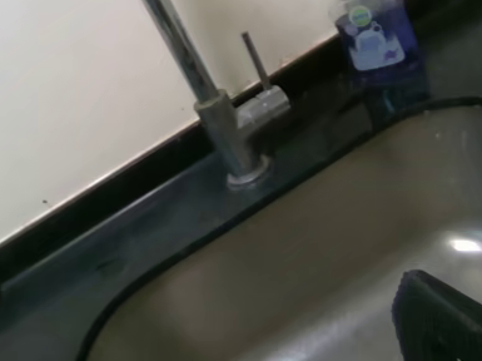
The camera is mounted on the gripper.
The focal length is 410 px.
How far from the tips of my gripper is the faucet at [178, 41], in inches? Just the number. -> 12.9
